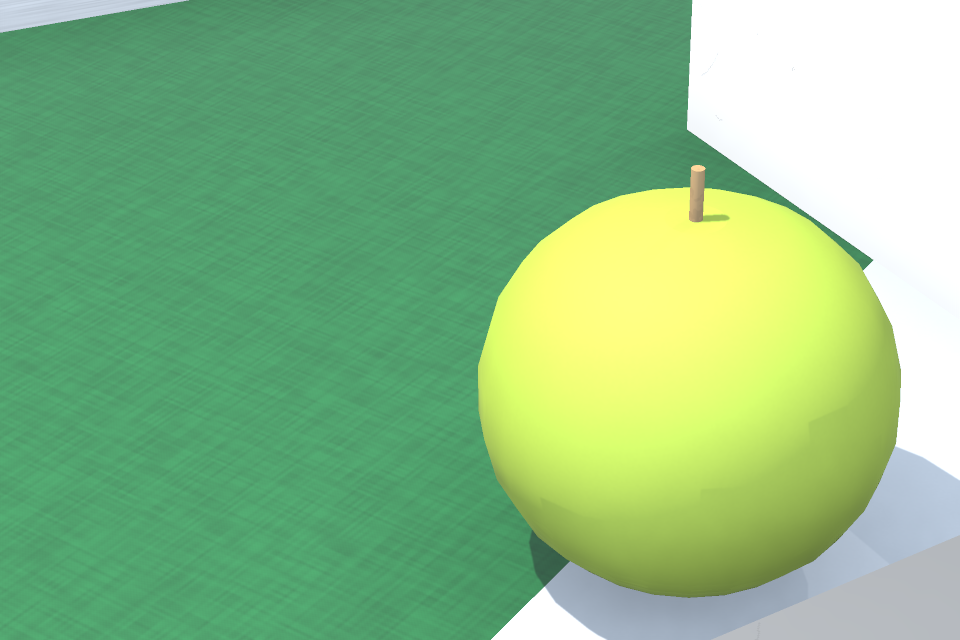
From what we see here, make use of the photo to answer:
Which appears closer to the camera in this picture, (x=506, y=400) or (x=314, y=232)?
(x=506, y=400)

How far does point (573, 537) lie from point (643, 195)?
6.4 cm

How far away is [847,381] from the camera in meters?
0.421

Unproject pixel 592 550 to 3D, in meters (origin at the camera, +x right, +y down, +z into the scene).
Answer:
(0.020, 0.041, 0.431)

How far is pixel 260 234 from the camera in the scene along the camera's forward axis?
0.579m

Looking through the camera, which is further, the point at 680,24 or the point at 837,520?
the point at 680,24

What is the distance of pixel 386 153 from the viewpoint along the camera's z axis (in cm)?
61.5

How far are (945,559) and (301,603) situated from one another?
4.81 inches

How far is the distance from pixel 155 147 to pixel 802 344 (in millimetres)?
249

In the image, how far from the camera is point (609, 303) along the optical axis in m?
0.420

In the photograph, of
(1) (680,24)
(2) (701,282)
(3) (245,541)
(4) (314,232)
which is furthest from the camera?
(1) (680,24)

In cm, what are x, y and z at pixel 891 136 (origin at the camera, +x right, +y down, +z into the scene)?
(9.3, -4.1, 54.8)

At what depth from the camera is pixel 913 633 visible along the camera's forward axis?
390 mm

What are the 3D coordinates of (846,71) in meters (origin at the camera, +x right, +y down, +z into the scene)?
(0.084, -0.057, 0.557)

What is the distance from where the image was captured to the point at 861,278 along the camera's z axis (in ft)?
1.437

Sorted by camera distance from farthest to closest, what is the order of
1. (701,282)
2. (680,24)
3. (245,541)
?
(680,24) → (245,541) → (701,282)

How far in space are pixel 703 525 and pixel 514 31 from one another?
287mm

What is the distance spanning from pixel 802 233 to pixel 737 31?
6.55 inches

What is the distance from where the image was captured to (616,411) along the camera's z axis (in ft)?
1.363

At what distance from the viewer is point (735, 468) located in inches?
16.32

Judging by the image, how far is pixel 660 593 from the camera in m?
0.442

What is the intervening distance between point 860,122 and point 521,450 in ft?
0.540
